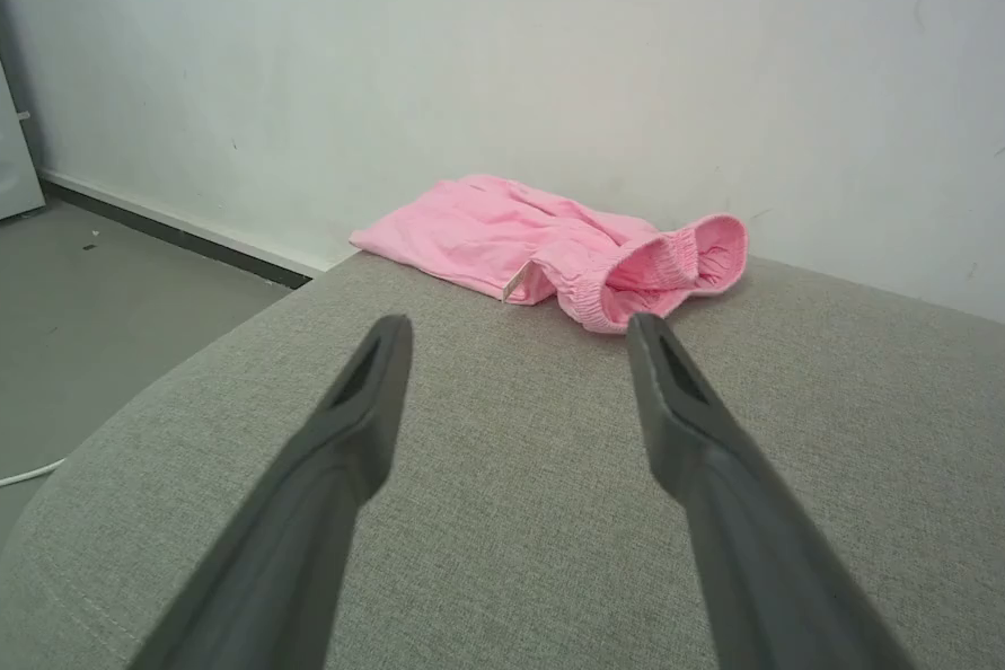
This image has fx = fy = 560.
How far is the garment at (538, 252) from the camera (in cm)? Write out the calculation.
Physical size ~ 31.7 cm
Edges: (372, 226), (731, 284)
Size in pixels = sqrt((731 - 372)**2 + (284 - 226)**2) = 364 px
Depth = focal length * physical size / size in pixels = 560 * 31.7 / 364 = 48.8 cm
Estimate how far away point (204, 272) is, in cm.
117.1
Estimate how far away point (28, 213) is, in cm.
131.9
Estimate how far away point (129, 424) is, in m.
0.327
